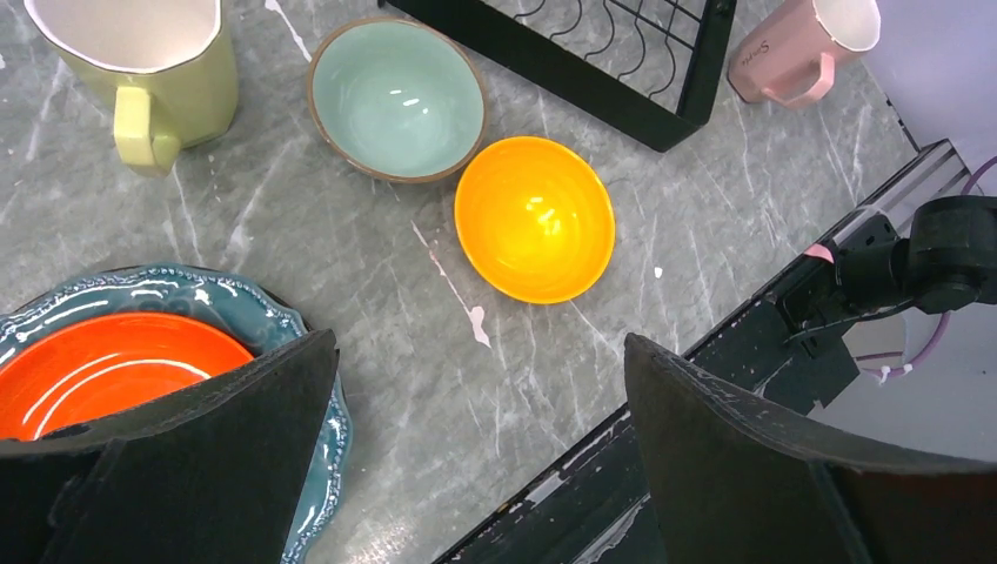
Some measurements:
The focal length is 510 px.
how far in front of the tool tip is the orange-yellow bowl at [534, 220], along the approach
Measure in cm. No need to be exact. Approx. 21 cm.
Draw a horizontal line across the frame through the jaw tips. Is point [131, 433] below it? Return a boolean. True.
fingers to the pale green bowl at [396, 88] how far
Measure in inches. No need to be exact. About 11 in from the pale green bowl at [396, 88].
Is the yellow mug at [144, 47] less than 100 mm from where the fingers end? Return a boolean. False
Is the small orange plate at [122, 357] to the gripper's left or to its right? Left, I think.
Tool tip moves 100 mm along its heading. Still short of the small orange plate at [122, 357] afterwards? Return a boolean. False
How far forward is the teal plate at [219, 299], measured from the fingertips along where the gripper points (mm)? 101 mm ahead.
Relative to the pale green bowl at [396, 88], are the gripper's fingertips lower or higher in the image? The gripper's fingertips are lower in the image.
